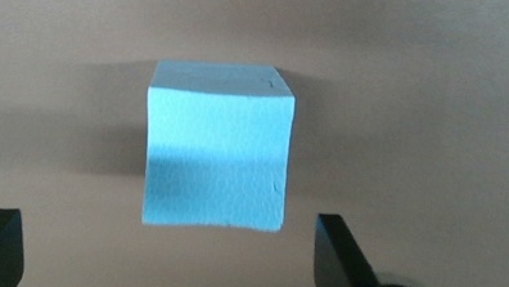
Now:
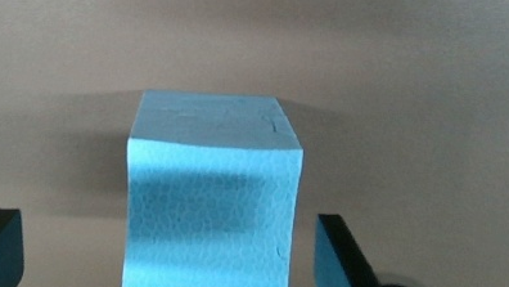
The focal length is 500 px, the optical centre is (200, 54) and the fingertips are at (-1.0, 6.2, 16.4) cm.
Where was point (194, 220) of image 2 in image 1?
[203, 158]
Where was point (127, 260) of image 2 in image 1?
[146, 196]
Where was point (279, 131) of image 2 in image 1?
[275, 86]
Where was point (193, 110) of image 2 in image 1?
[202, 72]
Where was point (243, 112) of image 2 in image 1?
[245, 75]
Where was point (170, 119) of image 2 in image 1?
[182, 77]
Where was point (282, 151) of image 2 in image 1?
[277, 98]
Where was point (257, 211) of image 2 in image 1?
[257, 150]
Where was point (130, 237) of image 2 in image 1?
[149, 174]
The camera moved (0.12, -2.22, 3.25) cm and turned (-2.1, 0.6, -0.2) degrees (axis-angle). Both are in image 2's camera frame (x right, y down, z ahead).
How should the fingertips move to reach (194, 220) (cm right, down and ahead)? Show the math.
In image 1: (203, 158)
Lens distortion: small
With the camera's turn undone = (203, 158) rotated by (2.1, -0.6, 0.2) degrees = (197, 139)
Parallax in y = 139 - 220 = -81 px
Pixels from centre = 139 - 54 = 85 px
Depth = (focal length * move down - pixels from centre * move ahead) / parallax = (500 * (-2.22) - 85 * 3.25) / (-81) = (-1110 - 276.25) / (-81) = -1386.25 / (-81) = 17.1 cm
Right of the camera = (x - centre x) * depth / focal length = (194 - 200) * 17.1 / 500 = -0.2 cm
Down from the camera = (y - centre y) * depth / focal length = (220 - 54) * 17.1 / 500 = 5.7 cm
Offset = (right, down, depth) - fingertips = (-0.2, 5.7, 17.1) - (-1.0, 6.2, 16.4) = (0.8, -0.5, 0.7) cm
Would the fingertips close on that exact spot? maybe
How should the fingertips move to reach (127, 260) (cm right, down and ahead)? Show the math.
In image 1: (146, 196)
Lens distortion: small
With the camera's turn undone = (146, 196) rotated by (2.1, -0.6, 0.2) degrees = (141, 176)
Parallax in y = 176 - 260 = -84 px
Pixels from centre = 176 - 54 = 122 px
Depth = (focal length * move down - pixels from centre * move ahead) / parallax = (500 * (-2.22) - 122 * 3.25) / (-84) = (-1110 - 396.5) / (-84) = -1506.5 / (-84) = 17.9 cm
Right of the camera = (x - centre x) * depth / focal length = (127 - 200) * 17.9 / 500 = -2.6 cm
Down from the camera = (y - centre y) * depth / focal length = (260 - 54) * 17.9 / 500 = 7.4 cm
Offset = (right, down, depth) - fingertips = (-2.6, 7.4, 17.9) - (-1.0, 6.2, 16.4) = (-1.6, 1.2, 1.5) cm
Would the fingertips close on that exact spot? maybe
